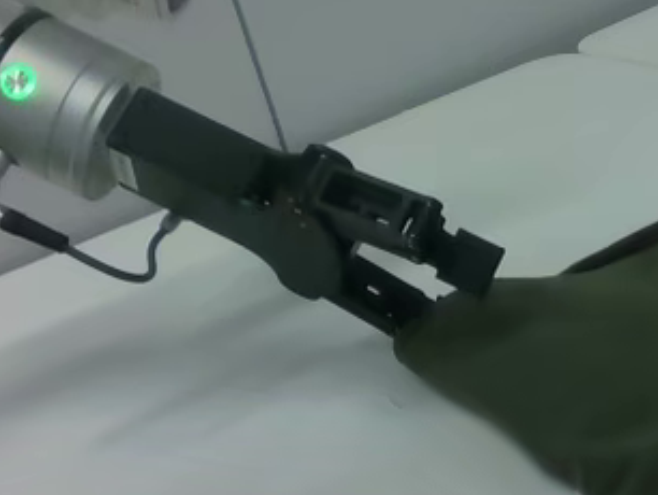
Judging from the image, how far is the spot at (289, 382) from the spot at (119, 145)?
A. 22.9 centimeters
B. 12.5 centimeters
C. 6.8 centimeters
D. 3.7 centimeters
B.
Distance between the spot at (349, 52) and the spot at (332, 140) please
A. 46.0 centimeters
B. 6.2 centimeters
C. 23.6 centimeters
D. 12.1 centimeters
B.
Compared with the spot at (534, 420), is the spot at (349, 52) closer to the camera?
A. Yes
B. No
B.
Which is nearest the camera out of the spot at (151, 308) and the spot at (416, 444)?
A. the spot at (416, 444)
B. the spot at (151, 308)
A.
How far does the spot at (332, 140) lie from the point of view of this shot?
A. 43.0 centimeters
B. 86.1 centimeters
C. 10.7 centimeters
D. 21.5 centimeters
B.
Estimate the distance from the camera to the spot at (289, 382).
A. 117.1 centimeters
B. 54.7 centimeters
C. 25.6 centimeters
B.
